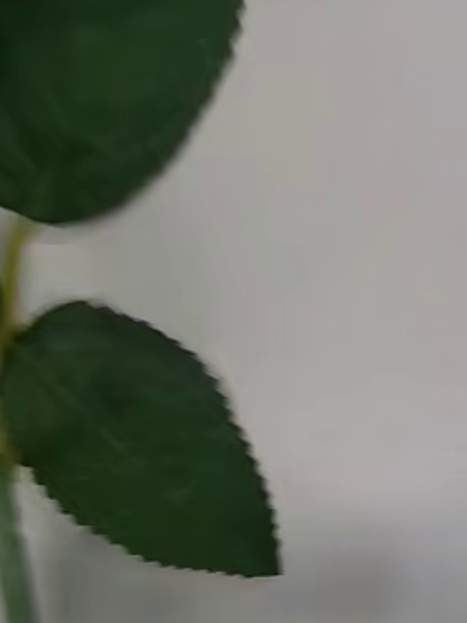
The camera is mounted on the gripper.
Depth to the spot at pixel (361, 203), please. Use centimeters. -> 10.8
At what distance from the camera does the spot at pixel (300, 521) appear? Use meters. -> 0.119
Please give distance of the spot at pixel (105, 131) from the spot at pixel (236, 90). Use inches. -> 0.8
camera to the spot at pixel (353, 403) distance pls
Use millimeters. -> 115
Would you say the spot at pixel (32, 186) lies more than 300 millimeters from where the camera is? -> No
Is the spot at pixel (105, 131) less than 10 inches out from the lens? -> Yes
